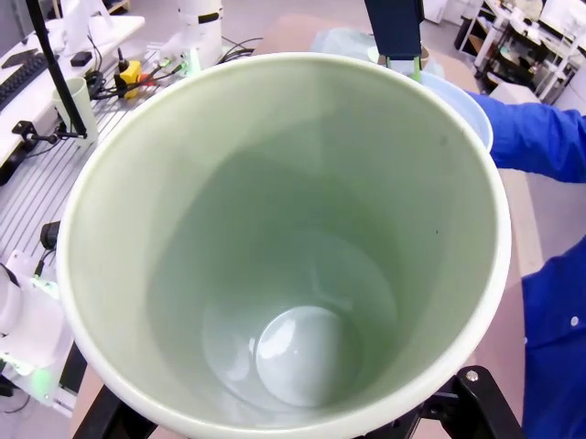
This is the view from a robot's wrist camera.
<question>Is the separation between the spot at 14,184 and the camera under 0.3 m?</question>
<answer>no</answer>
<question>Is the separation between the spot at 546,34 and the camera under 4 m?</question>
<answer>yes</answer>
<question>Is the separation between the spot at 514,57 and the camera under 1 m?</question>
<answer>no</answer>
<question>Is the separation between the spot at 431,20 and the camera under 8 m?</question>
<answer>yes</answer>
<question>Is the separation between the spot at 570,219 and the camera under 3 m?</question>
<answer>yes</answer>
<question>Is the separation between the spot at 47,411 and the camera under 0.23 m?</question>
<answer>no</answer>
